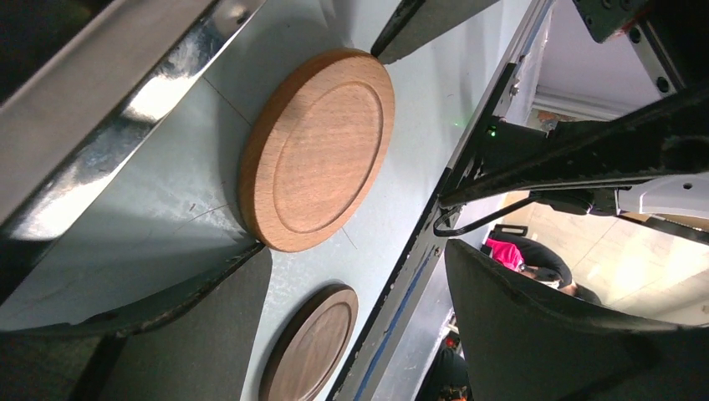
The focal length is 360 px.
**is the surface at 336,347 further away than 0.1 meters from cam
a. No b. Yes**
b

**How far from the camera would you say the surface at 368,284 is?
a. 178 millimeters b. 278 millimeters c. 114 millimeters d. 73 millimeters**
b

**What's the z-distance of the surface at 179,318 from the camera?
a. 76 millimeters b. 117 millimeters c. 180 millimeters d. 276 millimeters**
a

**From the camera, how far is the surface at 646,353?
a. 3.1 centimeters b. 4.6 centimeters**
b

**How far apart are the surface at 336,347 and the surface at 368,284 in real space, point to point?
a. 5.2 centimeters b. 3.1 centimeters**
a

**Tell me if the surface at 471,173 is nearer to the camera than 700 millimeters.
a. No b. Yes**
b

